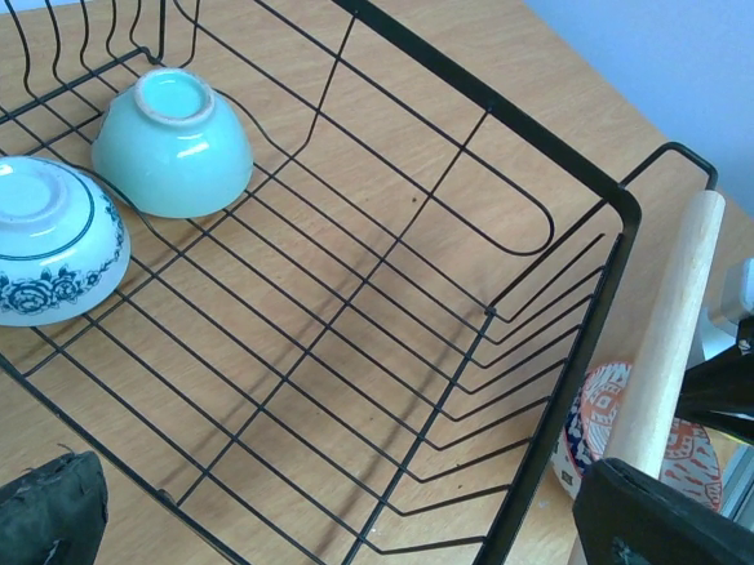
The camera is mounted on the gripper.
Quick one: lateral offset from the jaws to the pale blue-and-white bowl @ 29,245?
Answer:
Left by 0.178m
The mint green bowl @ 173,147 sits on which side of the fingers, left or right?
Answer:
Left
If we only count the gripper's forward direction, how far is the pale blue-and-white bowl @ 29,245 from the fingertips?
Answer:
0.196m
